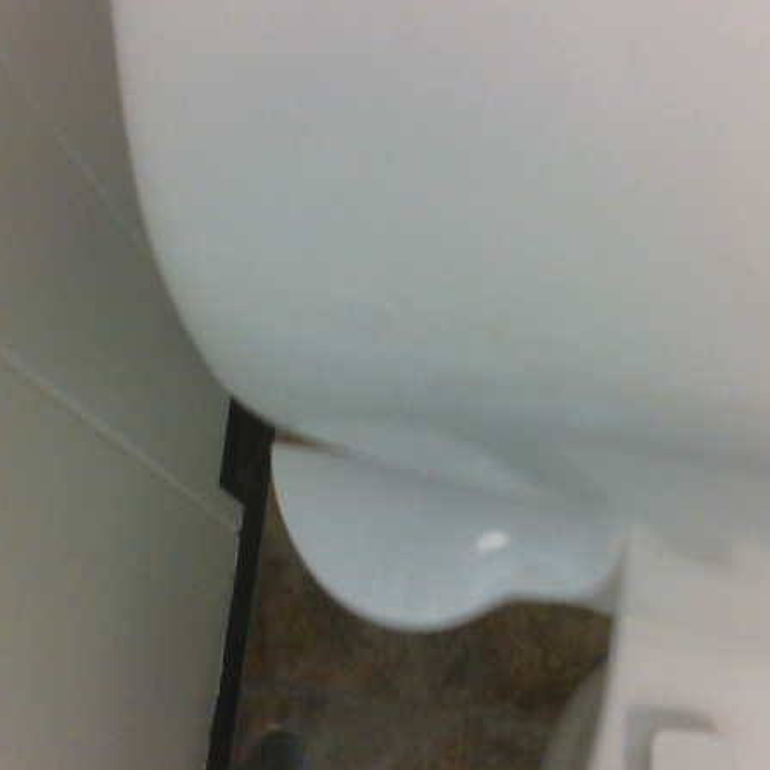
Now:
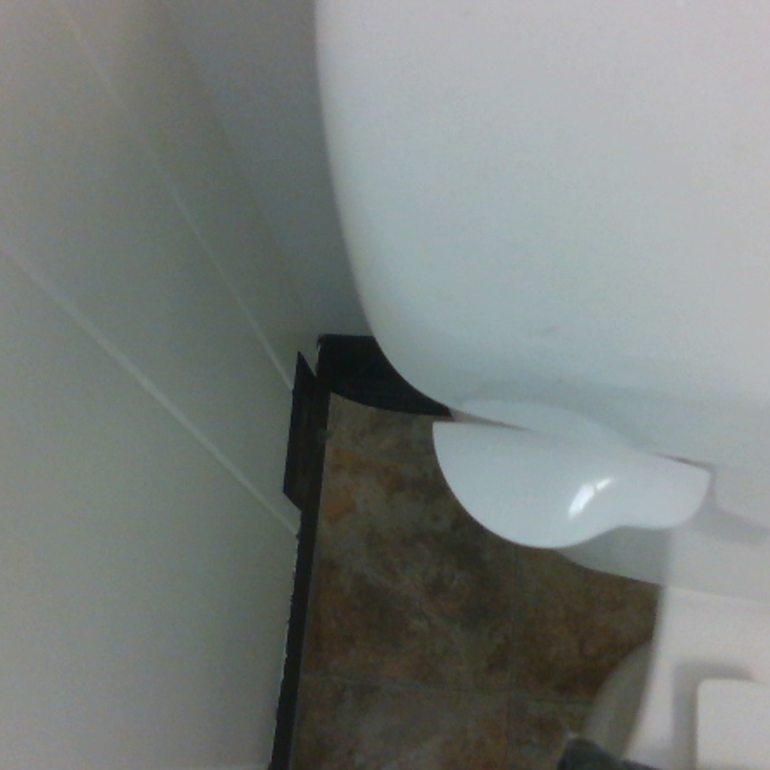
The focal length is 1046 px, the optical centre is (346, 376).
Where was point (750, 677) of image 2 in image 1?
[712, 728]
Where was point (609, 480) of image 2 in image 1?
[495, 531]
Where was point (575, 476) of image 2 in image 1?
[444, 528]
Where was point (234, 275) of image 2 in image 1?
[156, 249]
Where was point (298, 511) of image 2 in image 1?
[239, 505]
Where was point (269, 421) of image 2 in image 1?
[203, 411]
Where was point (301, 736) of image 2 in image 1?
[240, 750]
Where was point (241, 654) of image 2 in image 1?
[161, 669]
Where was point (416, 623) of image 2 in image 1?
[369, 631]
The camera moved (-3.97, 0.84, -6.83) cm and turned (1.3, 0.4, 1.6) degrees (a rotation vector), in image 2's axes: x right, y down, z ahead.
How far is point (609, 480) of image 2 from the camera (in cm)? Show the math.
In image 1: (495, 531)
Lens distortion: small
With the camera's turn undone = (495, 531) rotated by (-1.3, -0.4, -1.6) degrees = (493, 551)
Parallax in x = 493 − 609 = -116 px
Pixels from centre = 493 − 346 = 147 px
Depth = (focal length × move right − pixels from centre × move ahead) / parallax = (1046 × (-3.97) − 147 × (-6.83)) / (-116) = (-4152.62 − (-1004.01)) / (-116) = -3148.61 / (-116) = 27.1 cm
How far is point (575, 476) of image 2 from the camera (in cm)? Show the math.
In image 1: (444, 528)
Lens distortion: small
With the camera's turn undone = (444, 528) rotated by (-1.3, -0.4, -1.6) degrees = (442, 550)
Parallax in x = 442 − 575 = -133 px
Pixels from centre = 442 − 346 = 96 px
Depth = (focal length × move right − pixels from centre × move ahead) / parallax = (1046 × (-3.97) − 96 × (-6.83)) / (-133) = (-4152.62 − (-655.68)) / (-133) = -3496.94 / (-133) = 26.3 cm
